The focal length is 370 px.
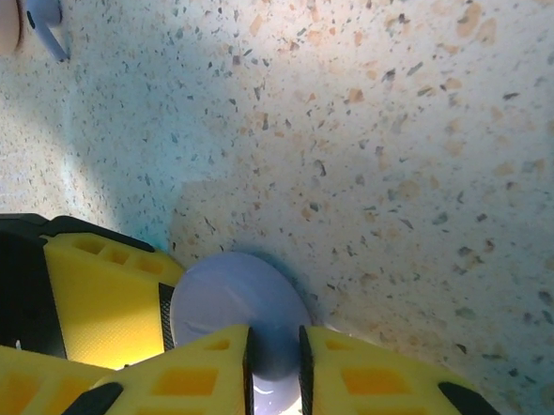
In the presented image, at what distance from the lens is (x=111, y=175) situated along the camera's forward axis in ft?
0.557

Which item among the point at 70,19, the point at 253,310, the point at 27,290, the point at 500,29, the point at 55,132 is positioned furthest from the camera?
the point at 55,132

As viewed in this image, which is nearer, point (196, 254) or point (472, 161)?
point (472, 161)

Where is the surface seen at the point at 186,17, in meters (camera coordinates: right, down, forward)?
(-0.029, -0.061, 0.117)

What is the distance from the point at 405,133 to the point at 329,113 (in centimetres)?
2.0

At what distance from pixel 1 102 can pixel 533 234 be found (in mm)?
328

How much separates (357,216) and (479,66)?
4.0 centimetres

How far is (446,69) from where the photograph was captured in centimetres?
7.1

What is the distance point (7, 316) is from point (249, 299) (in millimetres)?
91

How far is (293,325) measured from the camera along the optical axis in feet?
0.317

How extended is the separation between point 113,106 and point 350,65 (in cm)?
11.5

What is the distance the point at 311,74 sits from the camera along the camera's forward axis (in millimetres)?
91

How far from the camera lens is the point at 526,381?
0.072 meters

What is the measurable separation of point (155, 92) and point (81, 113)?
2.69 inches

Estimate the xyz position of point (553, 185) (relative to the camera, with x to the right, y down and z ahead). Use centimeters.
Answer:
(4.8, -0.4, 6.4)

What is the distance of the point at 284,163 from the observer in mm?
102

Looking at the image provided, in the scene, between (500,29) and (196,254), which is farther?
(196,254)

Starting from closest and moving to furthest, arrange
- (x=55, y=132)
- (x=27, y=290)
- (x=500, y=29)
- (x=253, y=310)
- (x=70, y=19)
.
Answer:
(x=500, y=29), (x=253, y=310), (x=27, y=290), (x=70, y=19), (x=55, y=132)

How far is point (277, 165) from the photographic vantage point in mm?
103

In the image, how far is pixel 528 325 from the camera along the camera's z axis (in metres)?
0.070

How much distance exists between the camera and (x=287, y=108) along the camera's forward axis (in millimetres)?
98

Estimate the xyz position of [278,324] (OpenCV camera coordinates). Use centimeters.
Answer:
(0.0, 3.0, 9.5)
